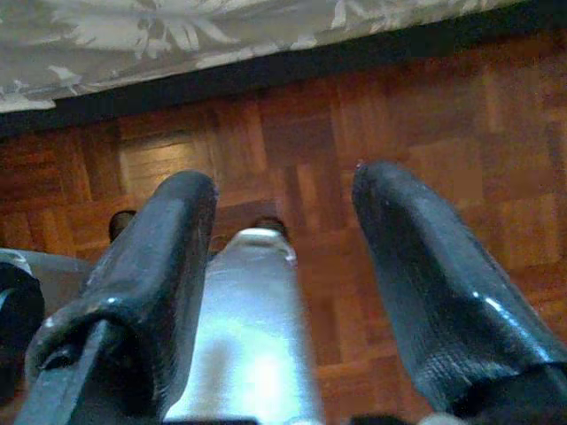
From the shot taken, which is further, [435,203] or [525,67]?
[525,67]

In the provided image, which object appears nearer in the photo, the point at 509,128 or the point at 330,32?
the point at 330,32

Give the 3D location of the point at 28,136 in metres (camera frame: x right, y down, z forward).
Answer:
(-0.464, -0.131, 0.654)

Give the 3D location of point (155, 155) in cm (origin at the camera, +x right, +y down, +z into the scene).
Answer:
(-23.3, -9.8, 66.2)

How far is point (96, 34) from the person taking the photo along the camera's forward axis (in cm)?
35.5

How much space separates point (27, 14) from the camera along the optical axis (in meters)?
0.31

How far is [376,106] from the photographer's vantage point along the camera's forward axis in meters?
0.66

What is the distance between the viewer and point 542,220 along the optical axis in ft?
2.27

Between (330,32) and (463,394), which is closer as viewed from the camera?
(463,394)

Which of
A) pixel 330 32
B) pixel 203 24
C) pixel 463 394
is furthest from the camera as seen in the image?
pixel 330 32

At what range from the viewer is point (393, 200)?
7.5 cm

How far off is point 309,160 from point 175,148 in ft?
0.82

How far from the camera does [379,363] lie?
28.00 inches

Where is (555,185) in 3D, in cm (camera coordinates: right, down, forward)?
(53.5, -4.4, 68.5)

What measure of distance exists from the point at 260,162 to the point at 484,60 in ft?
1.51

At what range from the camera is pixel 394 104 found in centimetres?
66.7

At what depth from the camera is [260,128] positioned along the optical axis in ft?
2.18

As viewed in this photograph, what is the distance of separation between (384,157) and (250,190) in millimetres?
264

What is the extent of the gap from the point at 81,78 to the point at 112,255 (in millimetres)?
462

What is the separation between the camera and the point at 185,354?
69 mm

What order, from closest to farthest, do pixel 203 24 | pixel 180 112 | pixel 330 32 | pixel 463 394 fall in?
1. pixel 463 394
2. pixel 203 24
3. pixel 330 32
4. pixel 180 112

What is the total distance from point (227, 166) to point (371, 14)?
0.36 m

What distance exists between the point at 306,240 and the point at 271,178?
0.14 meters
